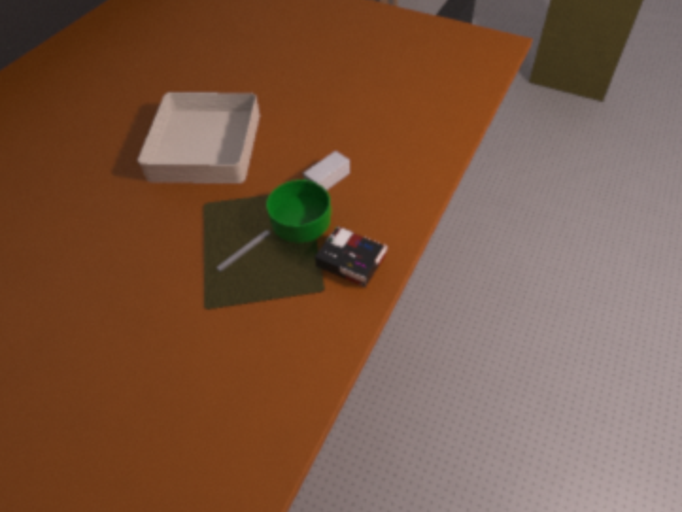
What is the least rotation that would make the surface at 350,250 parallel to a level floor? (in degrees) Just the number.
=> 0
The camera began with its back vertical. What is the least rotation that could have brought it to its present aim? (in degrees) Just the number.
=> 52
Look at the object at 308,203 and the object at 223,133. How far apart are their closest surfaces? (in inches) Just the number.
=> 4
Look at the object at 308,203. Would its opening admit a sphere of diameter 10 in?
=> nope
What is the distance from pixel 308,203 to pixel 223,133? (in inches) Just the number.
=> 12
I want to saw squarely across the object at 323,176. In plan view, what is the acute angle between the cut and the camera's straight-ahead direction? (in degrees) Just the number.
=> 45
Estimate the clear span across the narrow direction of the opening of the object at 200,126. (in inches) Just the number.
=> 8
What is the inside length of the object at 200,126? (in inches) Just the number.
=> 9
